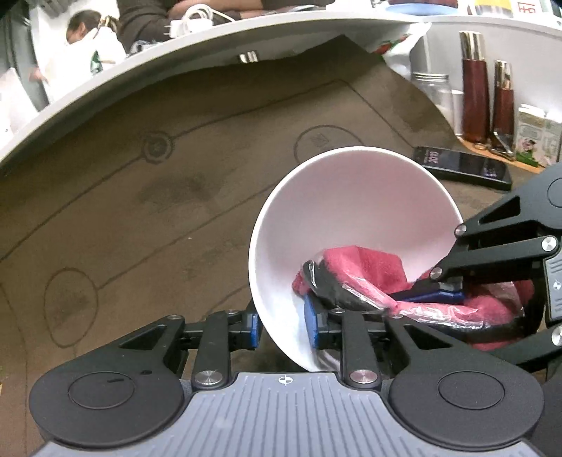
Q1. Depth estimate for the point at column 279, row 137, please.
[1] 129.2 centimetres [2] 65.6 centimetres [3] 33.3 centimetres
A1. [3]

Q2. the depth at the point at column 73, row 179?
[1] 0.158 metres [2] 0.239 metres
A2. [2]

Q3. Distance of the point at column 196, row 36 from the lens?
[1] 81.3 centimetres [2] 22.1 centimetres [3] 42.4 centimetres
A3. [2]

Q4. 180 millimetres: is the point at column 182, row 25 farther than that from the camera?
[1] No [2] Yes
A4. [2]

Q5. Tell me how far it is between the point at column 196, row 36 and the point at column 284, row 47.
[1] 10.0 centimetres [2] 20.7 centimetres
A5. [2]

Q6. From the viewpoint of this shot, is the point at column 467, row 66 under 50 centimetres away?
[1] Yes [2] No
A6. [1]

